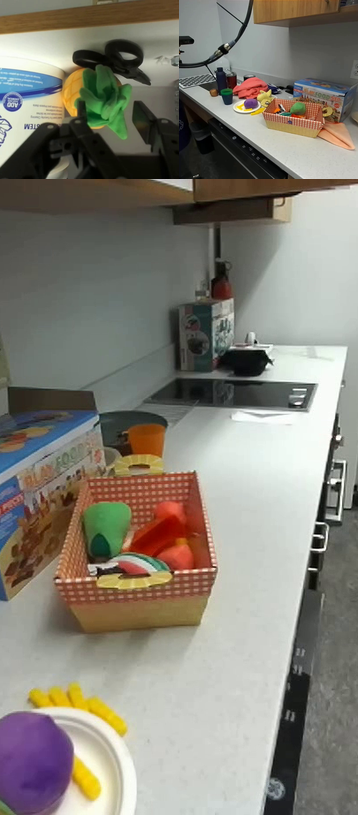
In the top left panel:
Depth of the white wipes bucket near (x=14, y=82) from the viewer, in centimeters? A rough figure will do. 22 centimeters
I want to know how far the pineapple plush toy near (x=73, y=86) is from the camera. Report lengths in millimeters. 230 millimeters
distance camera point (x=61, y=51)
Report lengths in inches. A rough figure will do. 8 inches
